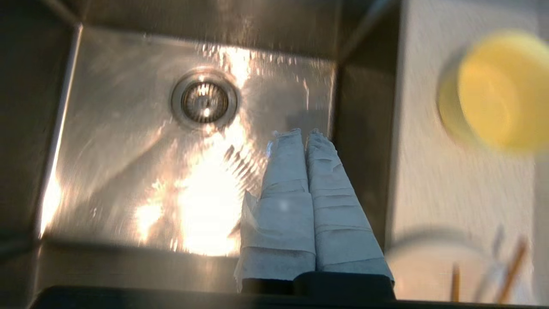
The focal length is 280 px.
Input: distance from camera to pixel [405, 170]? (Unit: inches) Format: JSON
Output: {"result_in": 11.7}
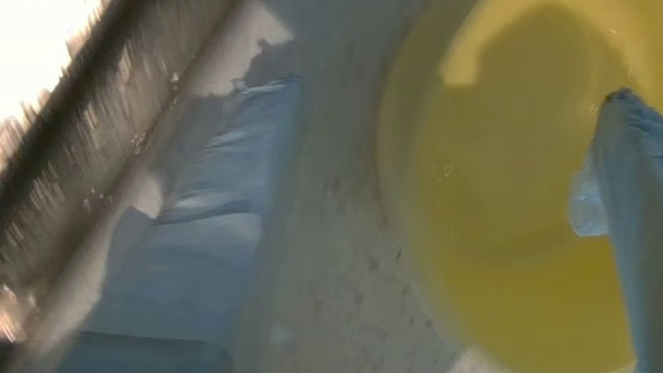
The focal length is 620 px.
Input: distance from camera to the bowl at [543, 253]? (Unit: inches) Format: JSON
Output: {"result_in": 7.7}
